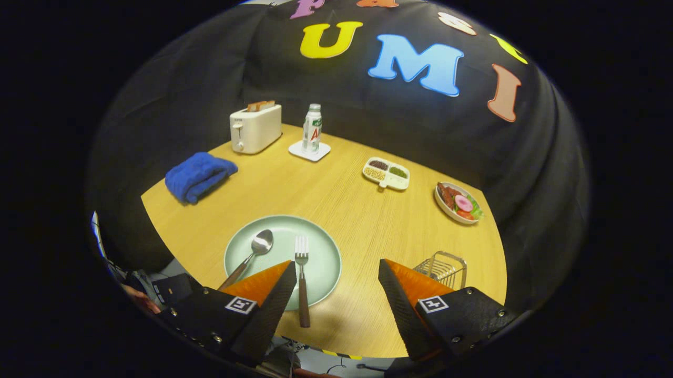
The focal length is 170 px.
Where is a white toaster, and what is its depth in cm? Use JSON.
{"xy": [256, 127], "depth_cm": 51.0}
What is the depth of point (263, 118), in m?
0.517
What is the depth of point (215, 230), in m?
0.283
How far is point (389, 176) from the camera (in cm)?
52.0
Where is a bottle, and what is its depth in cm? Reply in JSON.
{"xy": [313, 129], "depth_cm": 53.9}
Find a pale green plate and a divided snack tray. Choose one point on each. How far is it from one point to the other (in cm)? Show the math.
Pale green plate: pixel (320, 250), depth: about 28.1 cm
Divided snack tray: pixel (387, 172), depth: about 53.0 cm
Difference across the image: about 26.3 cm
Depth difference = 53.0 - 28.1 = 24.9 cm
Straight-line distance = sqrt(difference across the image^2 + depth difference^2) = sqrt(26.3^2 + 24.9^2) = 36.2 cm
